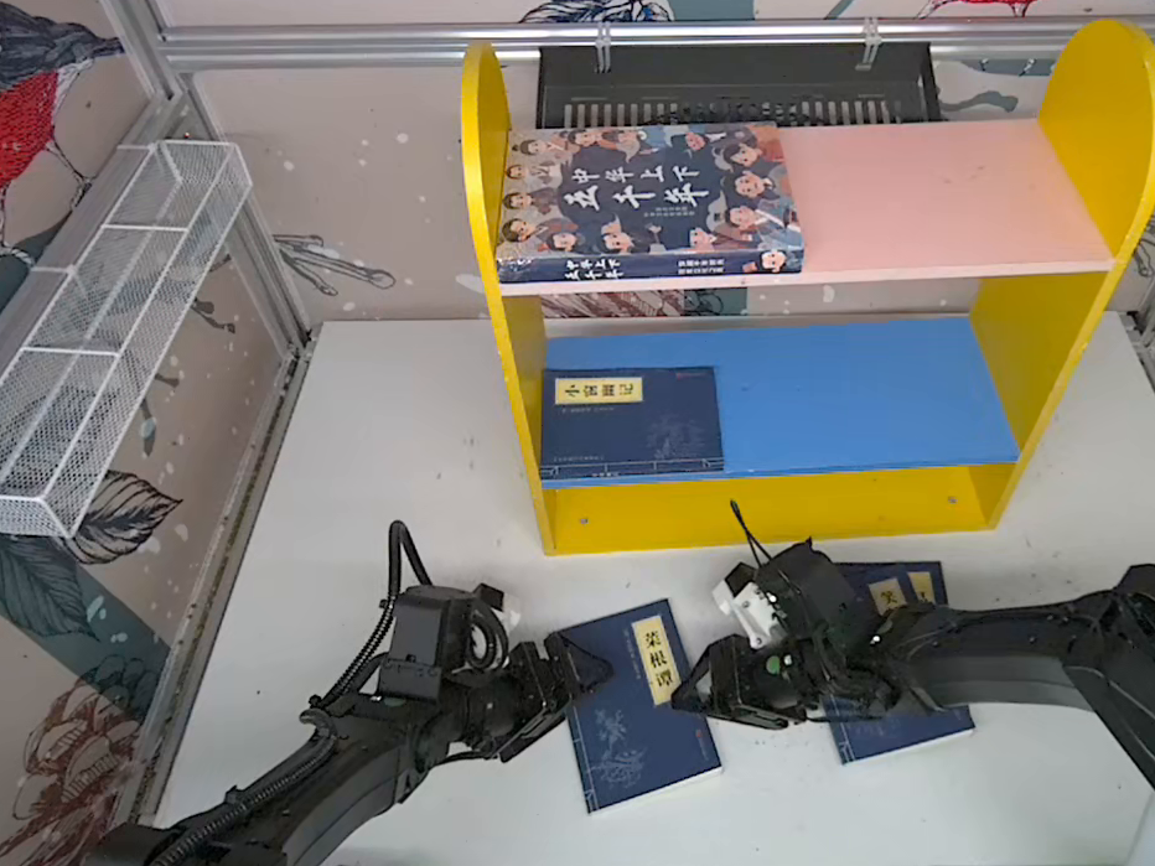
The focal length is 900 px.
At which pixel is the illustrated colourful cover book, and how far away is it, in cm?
(584, 203), 71.6 cm
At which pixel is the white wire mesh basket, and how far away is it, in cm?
(89, 326), 80.3 cm
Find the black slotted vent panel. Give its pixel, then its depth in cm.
(578, 87), 93.1 cm
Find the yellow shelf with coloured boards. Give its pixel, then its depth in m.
(887, 397), 0.964 m
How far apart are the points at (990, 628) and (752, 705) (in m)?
0.265
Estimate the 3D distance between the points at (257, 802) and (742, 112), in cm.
85.2
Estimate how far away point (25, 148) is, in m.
0.792
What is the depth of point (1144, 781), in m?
0.501
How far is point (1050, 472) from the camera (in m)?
1.081
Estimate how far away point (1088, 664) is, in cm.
50.3
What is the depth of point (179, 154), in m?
0.920
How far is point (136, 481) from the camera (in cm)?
94.0
